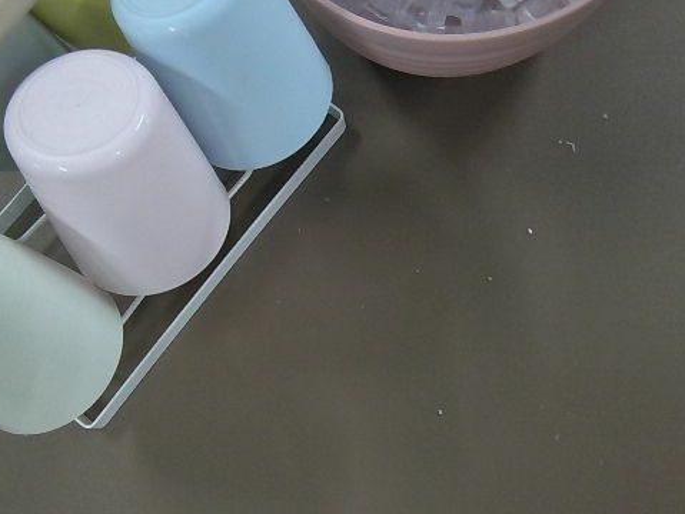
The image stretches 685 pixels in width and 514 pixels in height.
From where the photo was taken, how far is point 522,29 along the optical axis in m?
0.306

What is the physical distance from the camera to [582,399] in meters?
0.352

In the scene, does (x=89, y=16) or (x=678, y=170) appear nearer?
(x=89, y=16)

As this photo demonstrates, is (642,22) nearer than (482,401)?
No

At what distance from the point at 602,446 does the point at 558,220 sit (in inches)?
4.89

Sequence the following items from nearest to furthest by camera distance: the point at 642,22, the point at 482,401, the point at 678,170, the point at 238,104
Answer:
the point at 238,104 → the point at 482,401 → the point at 678,170 → the point at 642,22

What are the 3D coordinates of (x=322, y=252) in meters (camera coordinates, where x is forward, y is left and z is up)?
(0.389, 0.012, 0.003)

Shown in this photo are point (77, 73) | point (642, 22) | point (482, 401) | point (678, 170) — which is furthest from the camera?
point (642, 22)

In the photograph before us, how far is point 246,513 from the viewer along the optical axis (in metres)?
0.353

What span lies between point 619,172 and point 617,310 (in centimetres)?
8.0

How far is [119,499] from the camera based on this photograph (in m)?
0.362

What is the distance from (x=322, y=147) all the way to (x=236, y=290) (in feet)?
0.326

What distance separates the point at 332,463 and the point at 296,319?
0.271 ft

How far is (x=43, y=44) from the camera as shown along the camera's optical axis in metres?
0.304

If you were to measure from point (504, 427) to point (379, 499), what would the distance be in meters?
0.076

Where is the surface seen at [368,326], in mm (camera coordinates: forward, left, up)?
(374, -14, -39)

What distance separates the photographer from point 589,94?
0.398 m

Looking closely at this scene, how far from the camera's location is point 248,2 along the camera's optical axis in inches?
10.02

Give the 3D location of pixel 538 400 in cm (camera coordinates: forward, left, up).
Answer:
(35.4, -10.4, -7.7)

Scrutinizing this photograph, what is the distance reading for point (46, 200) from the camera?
9.84 inches

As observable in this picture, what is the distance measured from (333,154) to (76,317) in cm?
19.2

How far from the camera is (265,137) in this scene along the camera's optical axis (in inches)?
11.66

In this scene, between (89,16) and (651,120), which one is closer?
(89,16)
